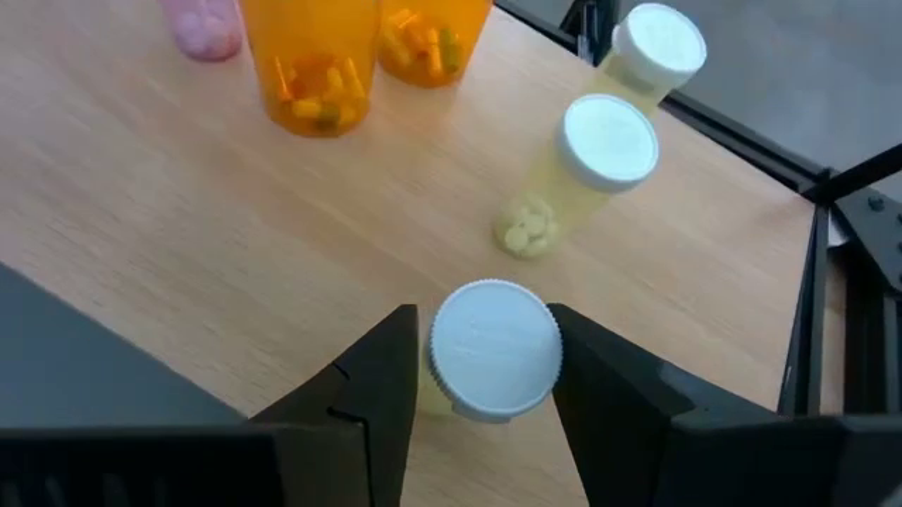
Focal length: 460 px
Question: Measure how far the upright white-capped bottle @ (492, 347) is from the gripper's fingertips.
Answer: Looks like 0.017 metres.

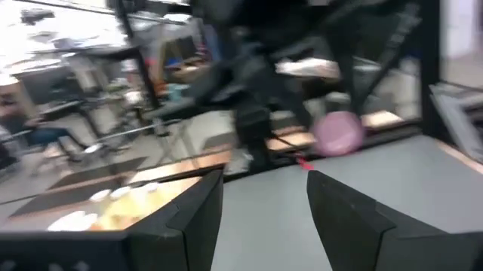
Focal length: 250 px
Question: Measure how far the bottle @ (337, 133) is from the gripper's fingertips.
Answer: Looks like 0.057 metres.

